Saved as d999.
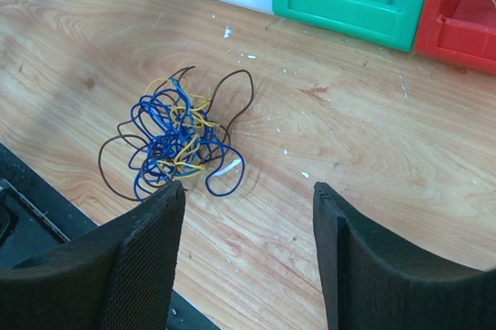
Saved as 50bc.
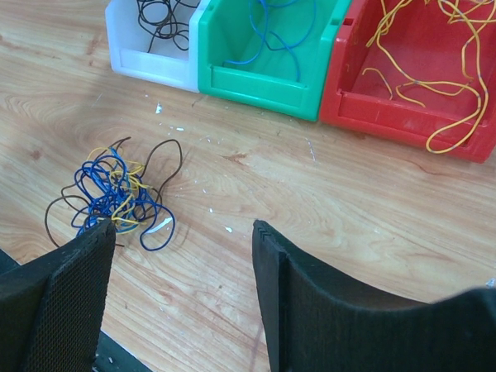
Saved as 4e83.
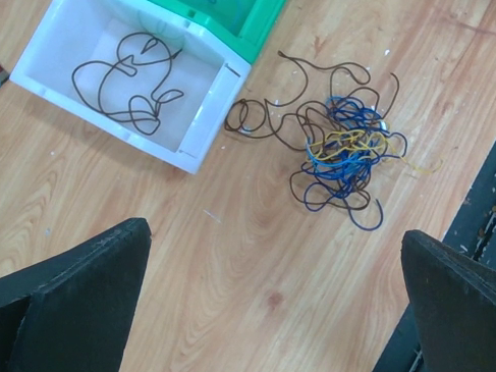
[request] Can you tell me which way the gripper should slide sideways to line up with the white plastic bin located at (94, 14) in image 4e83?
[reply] left
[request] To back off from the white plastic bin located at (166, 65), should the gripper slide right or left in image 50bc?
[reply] right
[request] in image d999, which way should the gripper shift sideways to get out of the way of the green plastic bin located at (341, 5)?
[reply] left
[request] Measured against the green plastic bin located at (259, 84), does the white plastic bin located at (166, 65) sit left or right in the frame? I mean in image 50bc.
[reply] left
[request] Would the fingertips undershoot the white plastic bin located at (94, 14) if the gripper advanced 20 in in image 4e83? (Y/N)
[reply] N
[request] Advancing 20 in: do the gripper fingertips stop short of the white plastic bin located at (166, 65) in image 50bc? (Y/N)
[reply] N
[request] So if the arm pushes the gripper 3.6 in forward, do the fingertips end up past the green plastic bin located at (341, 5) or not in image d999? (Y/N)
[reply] N
